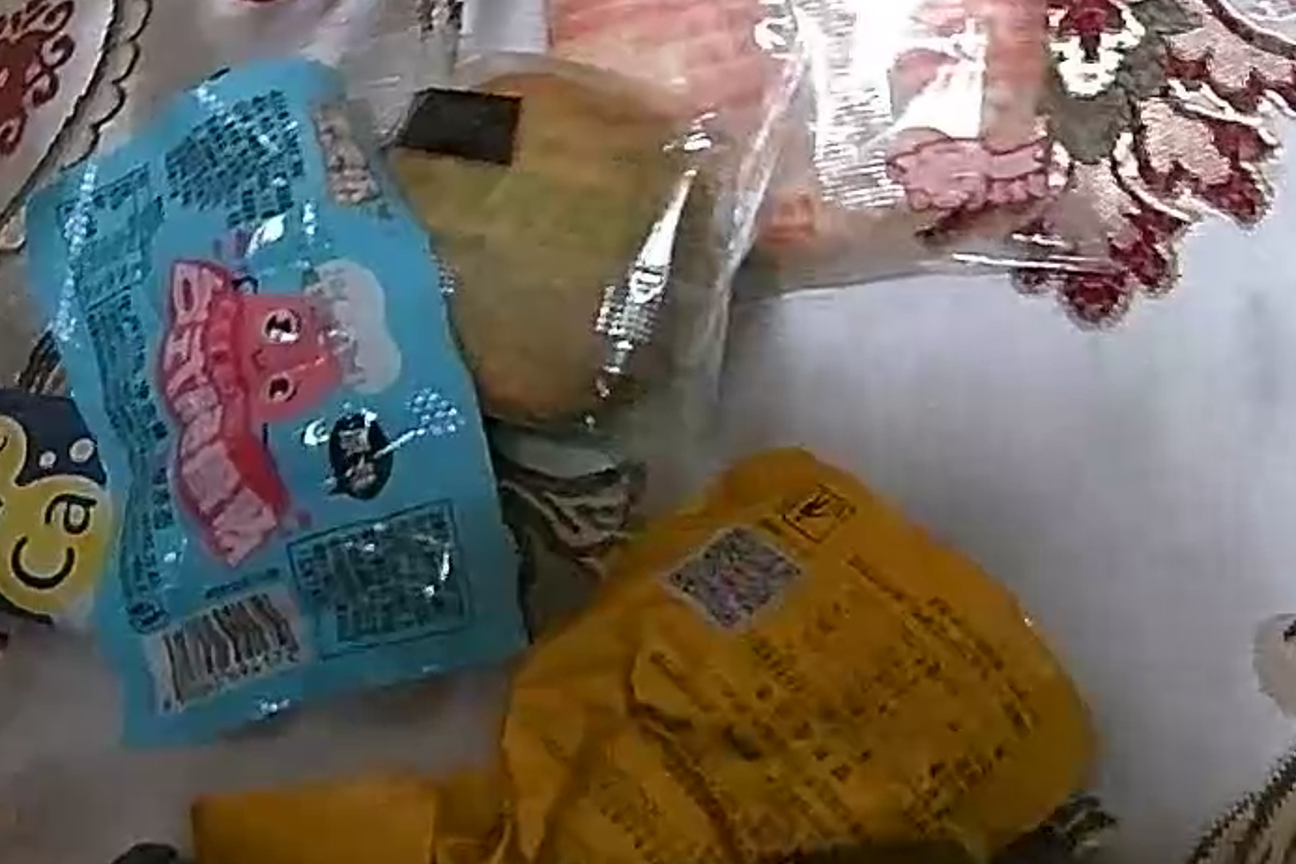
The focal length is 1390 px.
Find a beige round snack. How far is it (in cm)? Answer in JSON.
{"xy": [560, 244], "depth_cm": 18.1}
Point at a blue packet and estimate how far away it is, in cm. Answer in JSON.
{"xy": [238, 294], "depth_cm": 18.0}
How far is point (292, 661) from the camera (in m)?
0.178
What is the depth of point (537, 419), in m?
0.183
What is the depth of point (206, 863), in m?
0.130
